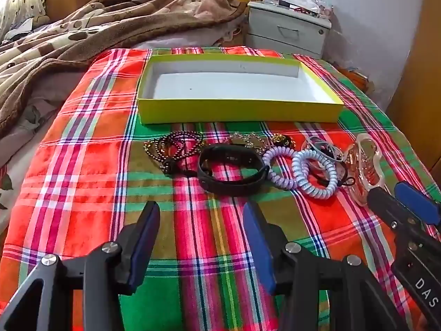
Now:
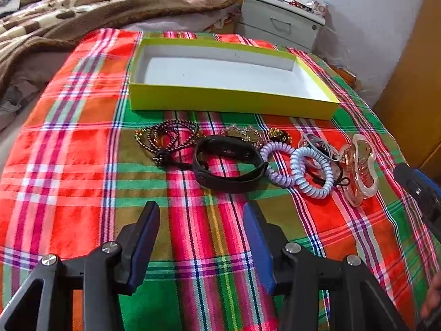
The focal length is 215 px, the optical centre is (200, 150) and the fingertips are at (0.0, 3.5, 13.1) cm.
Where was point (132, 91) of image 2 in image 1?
[142, 106]
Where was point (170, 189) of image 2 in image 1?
[175, 194]
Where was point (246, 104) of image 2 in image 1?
[251, 113]
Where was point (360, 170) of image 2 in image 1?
[366, 169]
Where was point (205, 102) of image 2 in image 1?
[211, 112]
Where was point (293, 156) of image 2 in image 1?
[295, 159]
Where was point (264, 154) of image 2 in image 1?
[267, 158]
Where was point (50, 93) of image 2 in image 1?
[65, 111]
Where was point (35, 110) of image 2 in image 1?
[52, 127]
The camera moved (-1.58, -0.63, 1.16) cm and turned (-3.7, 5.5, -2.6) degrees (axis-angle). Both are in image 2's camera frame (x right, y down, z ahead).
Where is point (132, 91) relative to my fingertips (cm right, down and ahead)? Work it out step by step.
Same point in image 1: (142, 106)
Lens distortion: too large to triangulate
Depth ≈ 20.8 cm
Right of the camera ≈ -7.0 cm
Down from the camera ≈ -6.1 cm
Offset = (right, down, depth) - fingertips = (-7.0, -6.1, 20.8) - (0.0, 3.5, 13.1) = (-7.0, -9.6, 7.7) cm
Between the fingers? no
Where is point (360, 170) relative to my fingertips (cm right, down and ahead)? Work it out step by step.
Same point in image 1: (366, 169)
Lens distortion: large, but it has little effect on this depth
Without the rotation = (366, 169) rotated by (3.7, -5.5, 2.6) degrees = (334, 161)
Disparity in x = 334 - 360 = -26 px
Pixels from centre = 334 - 200 = 134 px
Depth = (focal length · move right - pixels from centre · move ahead) / disparity = (215 · (-1.58) - 134 · 1.16) / (-26) = (-339.7 - 155.44) / (-26) = -495.14 / (-26) = 19.0 cm
Right of the camera ≈ 17.8 cm
Down from the camera ≈ 2.2 cm
Offset = (right, down, depth) - fingertips = (17.8, 2.2, 19.0) - (0.0, 3.5, 13.1) = (17.8, -1.3, 5.9) cm
Between the fingers? no
